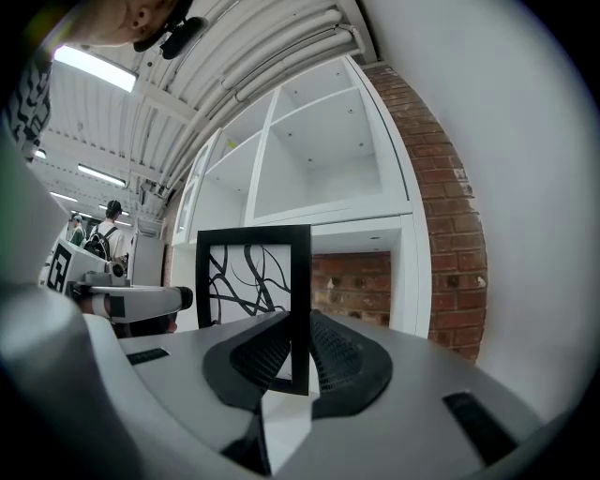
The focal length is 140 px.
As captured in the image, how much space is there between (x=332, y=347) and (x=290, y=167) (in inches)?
18.29

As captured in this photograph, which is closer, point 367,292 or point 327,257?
point 367,292

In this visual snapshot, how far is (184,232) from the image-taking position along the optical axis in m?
0.51

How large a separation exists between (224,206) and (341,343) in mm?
735

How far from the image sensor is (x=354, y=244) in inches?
10.41

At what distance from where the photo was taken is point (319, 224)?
20.6 cm

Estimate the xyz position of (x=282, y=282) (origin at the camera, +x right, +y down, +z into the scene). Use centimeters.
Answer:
(-1.5, 3.6, 11.7)

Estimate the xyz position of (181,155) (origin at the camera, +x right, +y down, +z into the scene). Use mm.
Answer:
(-1817, -1296, 1589)

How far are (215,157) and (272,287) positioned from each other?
2.520ft

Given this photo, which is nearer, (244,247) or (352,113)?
(244,247)

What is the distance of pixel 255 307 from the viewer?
0.387ft

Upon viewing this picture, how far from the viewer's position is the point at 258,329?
0.07m

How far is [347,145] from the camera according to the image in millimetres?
400

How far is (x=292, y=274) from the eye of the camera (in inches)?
4.50

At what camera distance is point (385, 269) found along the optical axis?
40.2 cm

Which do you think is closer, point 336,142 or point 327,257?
point 336,142

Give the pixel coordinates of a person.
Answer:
(101,239)

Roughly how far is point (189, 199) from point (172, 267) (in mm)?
383
